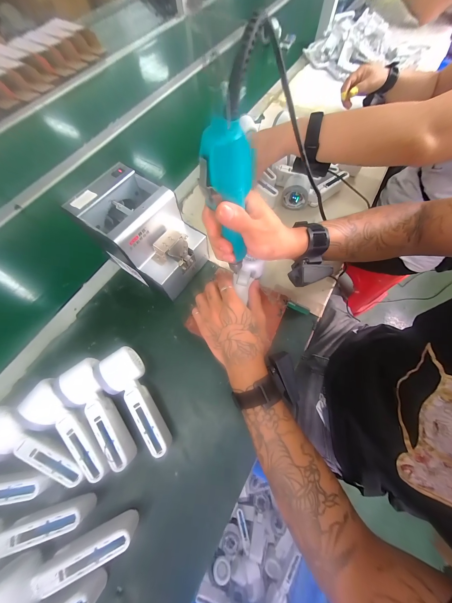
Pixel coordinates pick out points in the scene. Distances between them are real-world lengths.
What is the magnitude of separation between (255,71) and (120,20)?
72.4cm

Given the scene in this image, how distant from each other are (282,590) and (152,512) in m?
0.695

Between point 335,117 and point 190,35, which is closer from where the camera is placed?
point 335,117

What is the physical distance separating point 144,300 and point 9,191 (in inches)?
46.99

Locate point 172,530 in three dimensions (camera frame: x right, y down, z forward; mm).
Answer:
(-72, 310, 268)

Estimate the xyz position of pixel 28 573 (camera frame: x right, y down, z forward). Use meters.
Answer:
(-0.229, 0.315, 0.229)

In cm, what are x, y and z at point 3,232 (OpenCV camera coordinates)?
(-56.0, -17.5, 50.0)

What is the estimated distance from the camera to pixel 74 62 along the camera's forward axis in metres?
0.780

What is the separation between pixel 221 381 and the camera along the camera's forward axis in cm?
34.2

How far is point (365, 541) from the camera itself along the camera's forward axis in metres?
0.205

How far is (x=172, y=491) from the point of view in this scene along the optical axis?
11.27 inches

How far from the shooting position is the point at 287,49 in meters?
0.801

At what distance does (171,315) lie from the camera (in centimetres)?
37.8

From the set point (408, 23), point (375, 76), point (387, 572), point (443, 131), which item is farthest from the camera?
point (408, 23)

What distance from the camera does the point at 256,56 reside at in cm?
87.2

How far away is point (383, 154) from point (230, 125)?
0.332 metres

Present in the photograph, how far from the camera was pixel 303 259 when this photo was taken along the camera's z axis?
0.981ft

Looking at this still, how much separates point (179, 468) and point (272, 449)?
0.496 feet

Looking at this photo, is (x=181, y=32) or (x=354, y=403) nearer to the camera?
(x=354, y=403)

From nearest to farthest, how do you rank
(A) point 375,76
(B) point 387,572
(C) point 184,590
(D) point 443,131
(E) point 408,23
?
(B) point 387,572 < (C) point 184,590 < (D) point 443,131 < (A) point 375,76 < (E) point 408,23

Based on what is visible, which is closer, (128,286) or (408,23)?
(128,286)

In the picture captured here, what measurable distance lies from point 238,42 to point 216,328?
49.98 inches

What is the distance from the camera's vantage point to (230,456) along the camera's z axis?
0.292m
